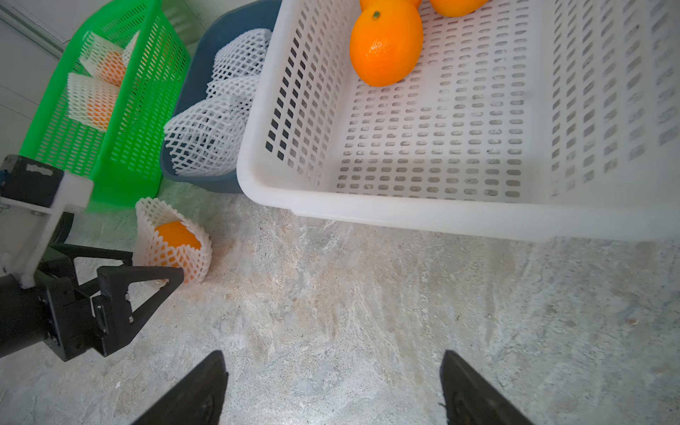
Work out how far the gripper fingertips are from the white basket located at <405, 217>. I'd put it at 8.3 centimeters.
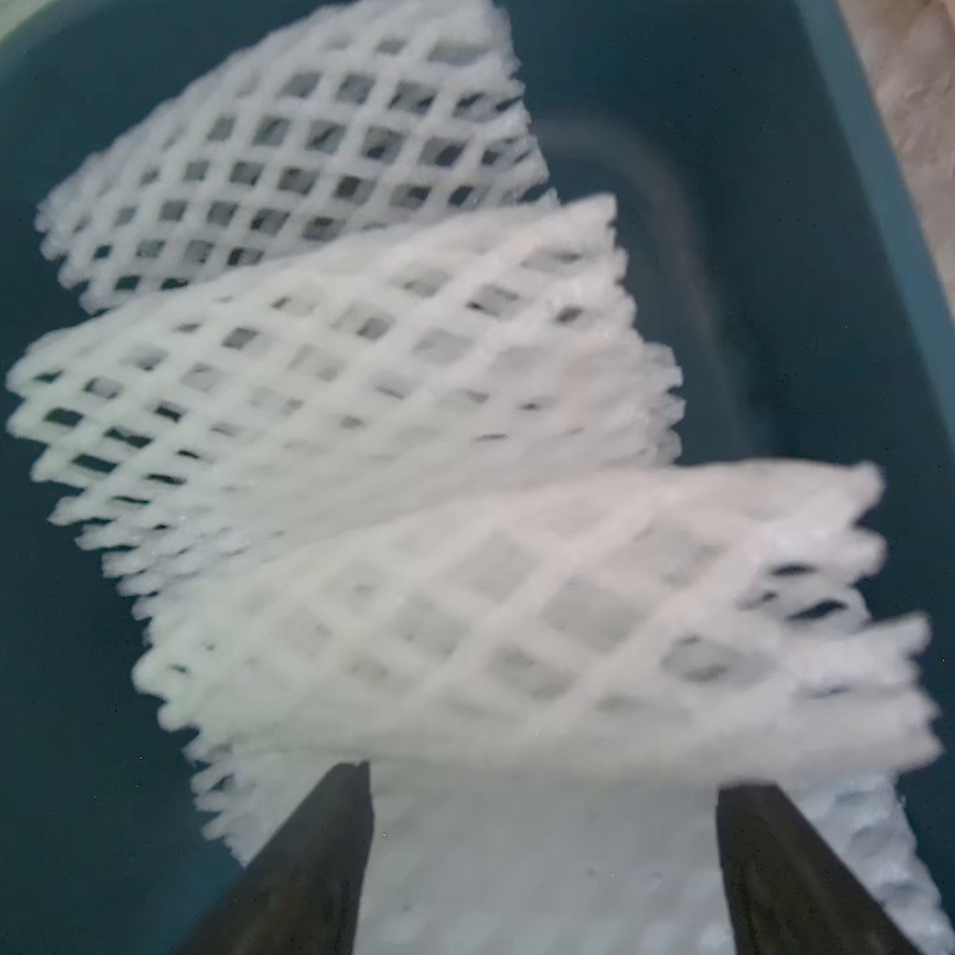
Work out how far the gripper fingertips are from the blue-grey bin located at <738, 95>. I'd put it at 11.3 centimeters.
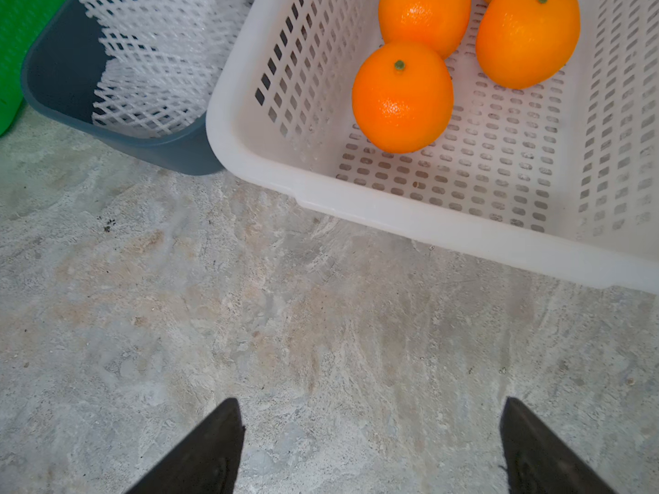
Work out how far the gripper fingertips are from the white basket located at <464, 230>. I'd put it at 8.2 centimeters.
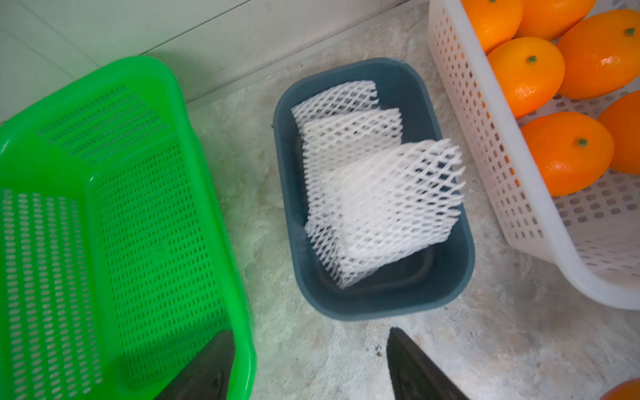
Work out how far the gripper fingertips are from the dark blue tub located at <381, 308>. I'd put it at 13.0 centimeters.
